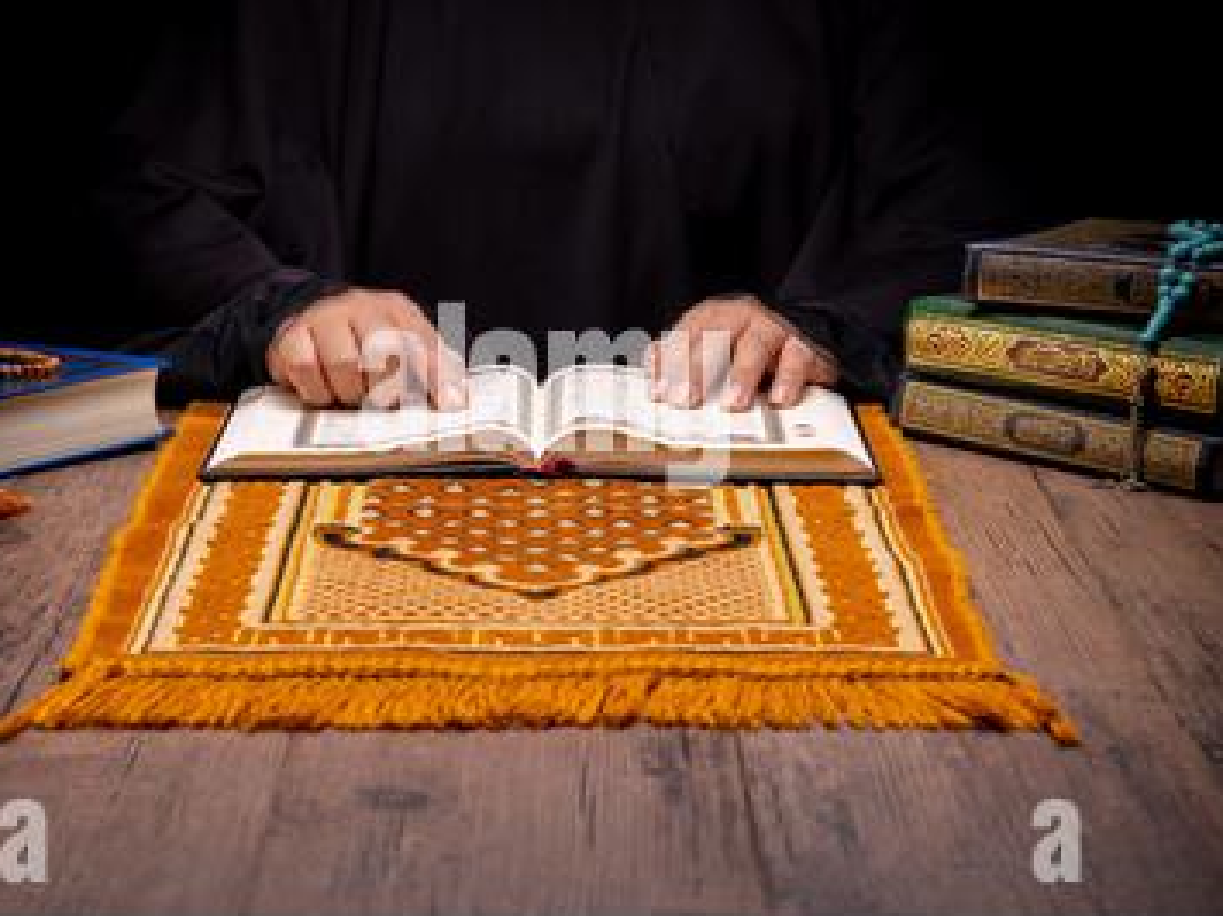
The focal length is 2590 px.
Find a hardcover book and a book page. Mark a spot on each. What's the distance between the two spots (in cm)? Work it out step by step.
Hardcover book: pixel (546, 435), depth ≈ 138.1 cm
Book page: pixel (384, 425), depth ≈ 141.2 cm
Gap in the image plane ≈ 8.8 cm
Depth gap = 141.2 - 138.1 = 3.1 cm
Total distance = √(gap in the image plane² + depth gap²) = √(8.8² + 3.1²) = 9.3 cm
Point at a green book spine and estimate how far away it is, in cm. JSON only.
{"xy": [1073, 356], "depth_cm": 138.4}
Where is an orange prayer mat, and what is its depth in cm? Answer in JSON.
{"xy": [532, 604], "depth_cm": 116.4}
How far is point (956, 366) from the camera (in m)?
1.434
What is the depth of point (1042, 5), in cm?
186.0
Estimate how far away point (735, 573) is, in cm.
120.2
